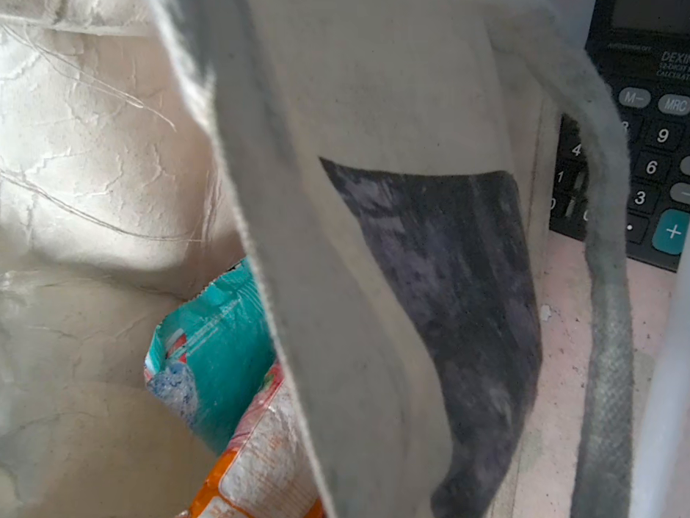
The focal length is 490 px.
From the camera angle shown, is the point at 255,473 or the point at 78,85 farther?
the point at 78,85

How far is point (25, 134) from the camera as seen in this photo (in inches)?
8.89

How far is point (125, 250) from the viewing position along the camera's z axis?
0.922 ft

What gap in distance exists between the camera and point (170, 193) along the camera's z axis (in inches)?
10.80

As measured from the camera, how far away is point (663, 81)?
0.274m

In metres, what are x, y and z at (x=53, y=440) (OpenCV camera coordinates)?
(-0.149, 0.088, 0.262)

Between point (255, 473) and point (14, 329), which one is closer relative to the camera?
point (255, 473)

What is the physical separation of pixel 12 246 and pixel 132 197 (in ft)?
0.198

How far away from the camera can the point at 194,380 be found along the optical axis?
21.7 cm

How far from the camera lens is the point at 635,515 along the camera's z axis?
7.65 inches

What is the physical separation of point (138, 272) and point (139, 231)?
25 mm

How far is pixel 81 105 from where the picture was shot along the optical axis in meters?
0.225

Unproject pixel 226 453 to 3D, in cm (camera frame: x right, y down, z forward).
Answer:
(-4.4, 6.9, 19.0)

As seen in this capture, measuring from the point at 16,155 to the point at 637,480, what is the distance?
29.8 centimetres

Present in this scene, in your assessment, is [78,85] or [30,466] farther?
[30,466]

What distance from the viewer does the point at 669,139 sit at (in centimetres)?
27.3

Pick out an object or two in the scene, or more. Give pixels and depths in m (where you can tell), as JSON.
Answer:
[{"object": "black calculator", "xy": [659, 126], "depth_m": 0.275}, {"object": "teal packet", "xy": [213, 340], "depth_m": 0.225}, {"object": "orange packet", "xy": [255, 515]}, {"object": "grocery bag", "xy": [79, 171], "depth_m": 0.247}]

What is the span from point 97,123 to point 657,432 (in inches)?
10.69
